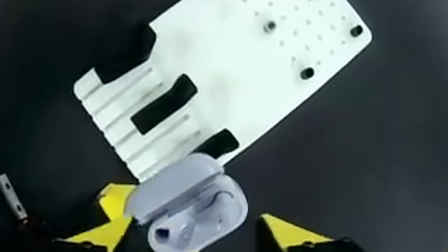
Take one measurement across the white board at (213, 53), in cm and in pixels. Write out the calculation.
Physical size ≈ 15.9 cm
Endpoints: (175, 5), (272, 127)
Size in pixels = √((272 - 175)² + (127 - 5)²) = 156 px
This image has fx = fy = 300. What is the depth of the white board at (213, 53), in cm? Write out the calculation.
Distance from the camera = focal length × physical size / size in pixels = 300 × 15.9 / 156 = 30.6 cm
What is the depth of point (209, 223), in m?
0.13
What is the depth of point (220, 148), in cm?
26.3
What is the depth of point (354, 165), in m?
0.30
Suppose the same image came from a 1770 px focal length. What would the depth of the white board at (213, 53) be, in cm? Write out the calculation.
Distance from the camera = focal length × physical size / size in pixels = 1770 × 15.9 / 156 = 180.4 cm
